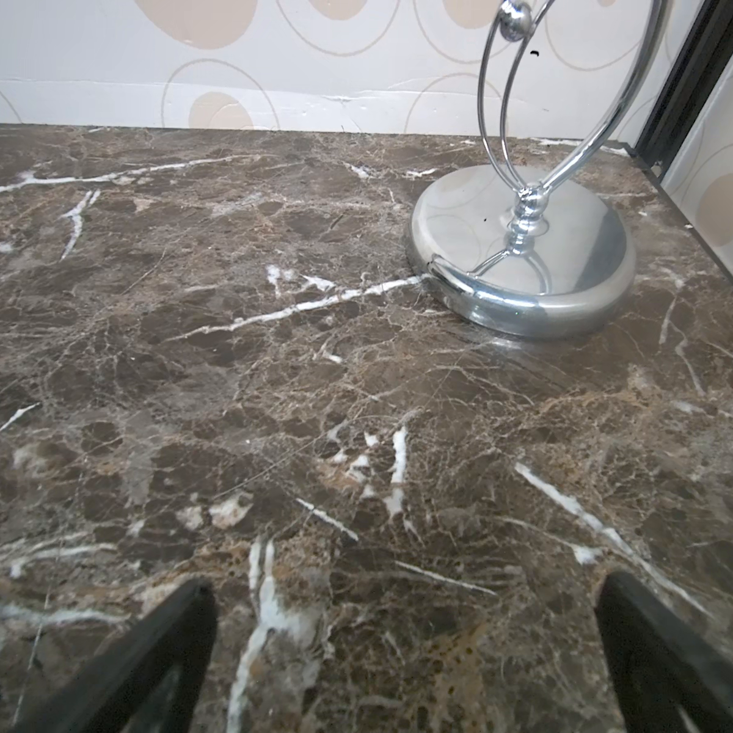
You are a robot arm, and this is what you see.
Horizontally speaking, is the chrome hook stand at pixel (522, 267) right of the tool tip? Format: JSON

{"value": true}

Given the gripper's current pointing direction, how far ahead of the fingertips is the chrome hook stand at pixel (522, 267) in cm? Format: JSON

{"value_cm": 17.6}

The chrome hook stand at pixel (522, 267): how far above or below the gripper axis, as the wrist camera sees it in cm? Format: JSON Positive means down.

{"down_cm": -2.8}

